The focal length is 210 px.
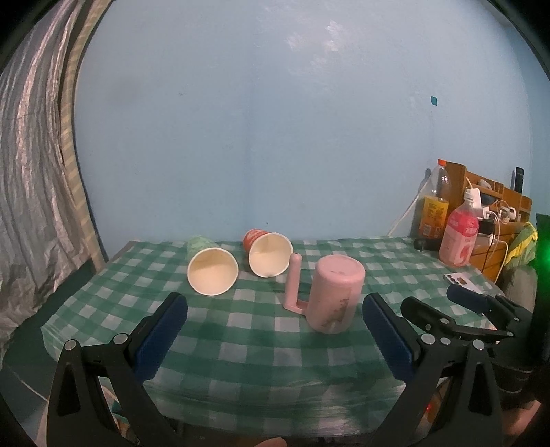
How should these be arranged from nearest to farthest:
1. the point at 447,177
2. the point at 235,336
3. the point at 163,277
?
the point at 235,336, the point at 163,277, the point at 447,177

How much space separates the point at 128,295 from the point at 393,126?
2.476 feet

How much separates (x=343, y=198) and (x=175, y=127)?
1.558 ft

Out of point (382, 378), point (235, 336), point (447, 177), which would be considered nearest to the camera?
point (382, 378)

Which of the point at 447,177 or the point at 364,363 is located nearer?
the point at 364,363

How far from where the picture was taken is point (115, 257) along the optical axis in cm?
42.5

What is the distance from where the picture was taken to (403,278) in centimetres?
38.7

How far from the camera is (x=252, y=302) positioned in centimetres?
33.4

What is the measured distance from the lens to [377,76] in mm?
414

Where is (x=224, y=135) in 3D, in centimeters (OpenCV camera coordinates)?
(-11.8, -22.9, 45.9)

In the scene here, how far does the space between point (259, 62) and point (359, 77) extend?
10.41 inches

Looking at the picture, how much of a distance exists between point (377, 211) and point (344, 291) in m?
0.41

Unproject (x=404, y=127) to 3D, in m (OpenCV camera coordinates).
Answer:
(0.379, -0.303, 0.474)

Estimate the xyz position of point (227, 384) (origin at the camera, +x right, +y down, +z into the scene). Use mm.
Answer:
(-53, 174, 191)

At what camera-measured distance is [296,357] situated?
0.23 m

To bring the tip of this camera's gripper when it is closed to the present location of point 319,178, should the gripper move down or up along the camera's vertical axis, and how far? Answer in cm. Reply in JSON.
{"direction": "up", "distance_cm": 16.9}

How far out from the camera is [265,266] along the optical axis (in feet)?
1.38

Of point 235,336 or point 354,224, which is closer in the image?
point 235,336

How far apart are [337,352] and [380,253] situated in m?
0.34

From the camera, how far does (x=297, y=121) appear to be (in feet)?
1.51

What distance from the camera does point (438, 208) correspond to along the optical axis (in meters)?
0.48

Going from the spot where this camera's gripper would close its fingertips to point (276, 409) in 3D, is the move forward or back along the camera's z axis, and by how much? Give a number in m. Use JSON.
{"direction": "forward", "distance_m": 0.034}

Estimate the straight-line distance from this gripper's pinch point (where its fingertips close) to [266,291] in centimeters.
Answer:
24.4

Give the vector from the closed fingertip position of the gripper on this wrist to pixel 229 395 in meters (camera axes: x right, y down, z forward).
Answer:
(-0.048, 0.145, 0.046)

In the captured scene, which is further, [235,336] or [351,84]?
[351,84]

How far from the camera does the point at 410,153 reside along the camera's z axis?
0.50 meters

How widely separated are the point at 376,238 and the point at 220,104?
1.859 feet
